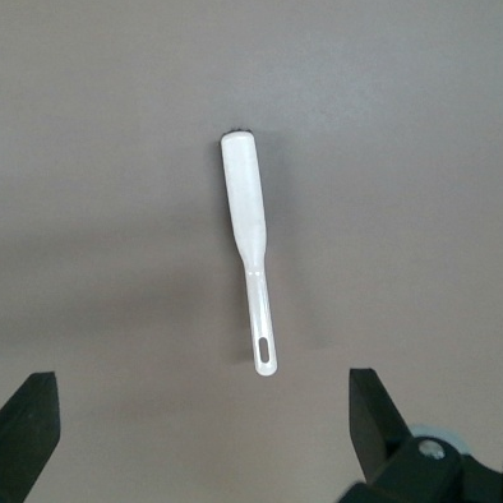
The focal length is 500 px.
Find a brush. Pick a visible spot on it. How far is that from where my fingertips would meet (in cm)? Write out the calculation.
Where the fingertips would meet: at (204, 378), depth ≈ 16.4 cm
Brush: at (248, 225), depth ≈ 56.7 cm
Ahead = object depth − fingertip depth = 56.7 − 16.4 = 40.3 cm
Right of the fingertips ≈ 2.4 cm
Down from the fingertips ≈ -2.9 cm
Total distance = √(ahead² + right² + down²) = √(40.3² + 2.4² + (-2.9)²) = 40.5 cm
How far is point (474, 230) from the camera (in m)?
0.608
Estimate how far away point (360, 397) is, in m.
0.136
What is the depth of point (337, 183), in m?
0.604
